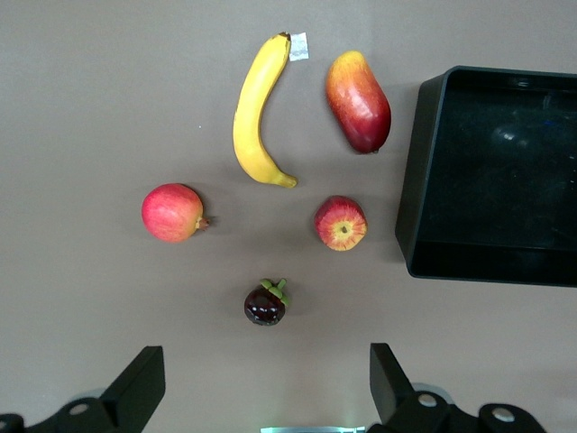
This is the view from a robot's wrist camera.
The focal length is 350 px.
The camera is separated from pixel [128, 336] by 59 centimeters.
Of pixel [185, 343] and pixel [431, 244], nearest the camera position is pixel [431, 244].
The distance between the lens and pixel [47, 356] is 60 centimeters.
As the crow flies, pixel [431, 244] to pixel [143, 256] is 43 centimeters.
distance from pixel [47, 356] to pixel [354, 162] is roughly 62 centimeters
